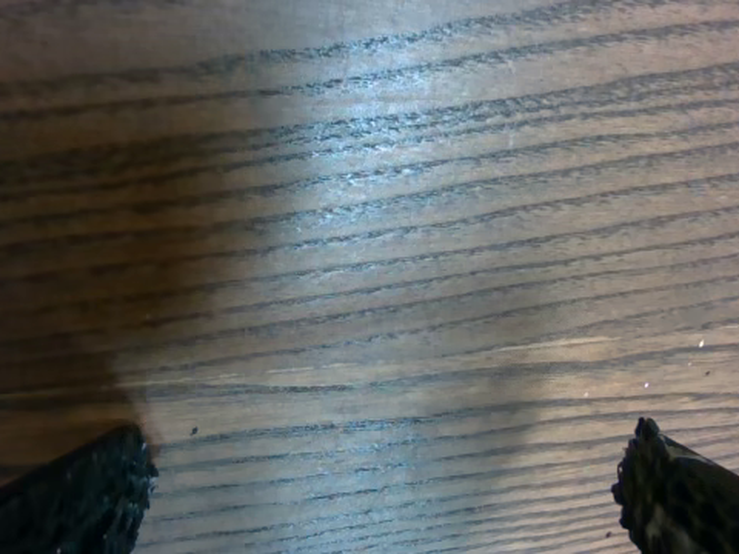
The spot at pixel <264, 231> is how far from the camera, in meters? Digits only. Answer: 0.096
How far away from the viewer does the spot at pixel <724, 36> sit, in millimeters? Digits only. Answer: 110
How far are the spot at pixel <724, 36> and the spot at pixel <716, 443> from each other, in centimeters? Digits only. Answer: 11.1
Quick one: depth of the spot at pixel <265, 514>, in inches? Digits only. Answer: 4.3
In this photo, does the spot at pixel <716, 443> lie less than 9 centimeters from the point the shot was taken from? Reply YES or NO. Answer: NO.
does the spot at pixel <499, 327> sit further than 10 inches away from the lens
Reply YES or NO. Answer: NO.
